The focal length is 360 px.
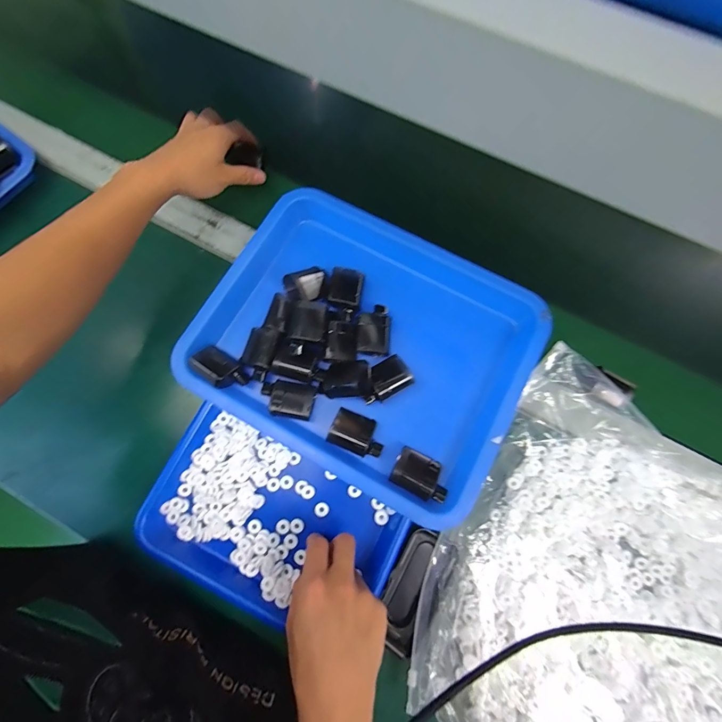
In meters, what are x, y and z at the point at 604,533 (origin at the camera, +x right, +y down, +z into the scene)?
(0.254, 0.180, 0.380)

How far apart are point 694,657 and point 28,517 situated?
71.3 cm

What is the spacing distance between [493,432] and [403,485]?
0.101 metres

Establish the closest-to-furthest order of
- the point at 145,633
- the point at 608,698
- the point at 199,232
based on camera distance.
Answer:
the point at 145,633 → the point at 608,698 → the point at 199,232

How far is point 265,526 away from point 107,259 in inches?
12.21

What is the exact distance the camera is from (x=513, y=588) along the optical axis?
35.7 cm

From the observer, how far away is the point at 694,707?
341mm

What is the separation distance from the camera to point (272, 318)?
389 mm

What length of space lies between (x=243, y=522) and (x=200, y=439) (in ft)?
0.323

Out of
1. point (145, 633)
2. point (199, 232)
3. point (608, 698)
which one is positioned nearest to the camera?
point (145, 633)

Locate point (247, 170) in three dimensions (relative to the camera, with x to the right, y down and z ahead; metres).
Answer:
(-0.138, -0.233, 0.445)

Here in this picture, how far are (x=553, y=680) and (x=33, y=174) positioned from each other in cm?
82.9

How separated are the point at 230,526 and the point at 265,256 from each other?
294 millimetres

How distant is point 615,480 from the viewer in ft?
1.275

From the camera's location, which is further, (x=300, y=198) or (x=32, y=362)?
(x=300, y=198)

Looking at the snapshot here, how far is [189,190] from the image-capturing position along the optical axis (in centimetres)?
40.1

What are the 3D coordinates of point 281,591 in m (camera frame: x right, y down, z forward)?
(-0.078, 0.227, 0.359)

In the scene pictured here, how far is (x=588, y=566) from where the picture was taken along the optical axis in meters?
0.366

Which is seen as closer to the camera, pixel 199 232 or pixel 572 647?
pixel 572 647

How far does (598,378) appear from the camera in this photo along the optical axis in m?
0.397

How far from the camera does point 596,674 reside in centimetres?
34.4

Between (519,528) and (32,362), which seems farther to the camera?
(519,528)

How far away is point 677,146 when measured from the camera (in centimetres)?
20.9
